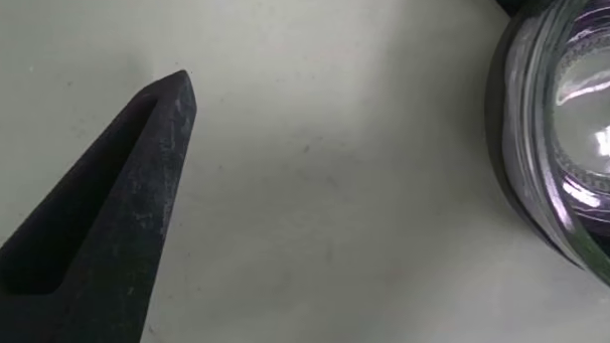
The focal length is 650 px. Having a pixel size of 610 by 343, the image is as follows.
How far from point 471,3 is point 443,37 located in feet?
0.037

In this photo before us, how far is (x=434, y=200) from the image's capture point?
0.161 meters

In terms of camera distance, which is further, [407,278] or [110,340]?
[407,278]

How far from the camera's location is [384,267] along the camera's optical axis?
16.3 centimetres

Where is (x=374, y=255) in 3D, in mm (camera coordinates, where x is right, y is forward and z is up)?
(18, 162, -21)

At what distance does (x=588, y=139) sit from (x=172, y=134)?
0.103 m

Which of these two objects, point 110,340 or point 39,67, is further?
point 39,67

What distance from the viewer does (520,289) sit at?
0.532 feet

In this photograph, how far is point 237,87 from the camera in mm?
160

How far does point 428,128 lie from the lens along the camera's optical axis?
0.522 feet

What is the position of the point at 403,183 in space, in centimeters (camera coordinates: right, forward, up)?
(2.5, 16.1, -0.3)

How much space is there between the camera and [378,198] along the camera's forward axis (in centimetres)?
16.1

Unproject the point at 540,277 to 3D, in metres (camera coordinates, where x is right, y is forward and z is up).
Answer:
(0.060, 0.162, -0.027)

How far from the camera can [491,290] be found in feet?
0.532

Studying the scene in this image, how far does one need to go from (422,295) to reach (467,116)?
4.6cm

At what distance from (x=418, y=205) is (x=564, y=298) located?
45mm

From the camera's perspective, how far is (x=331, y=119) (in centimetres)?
16.0

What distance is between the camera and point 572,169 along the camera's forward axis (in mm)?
157

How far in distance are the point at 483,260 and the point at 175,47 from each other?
9.2 centimetres

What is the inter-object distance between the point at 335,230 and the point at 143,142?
0.230ft
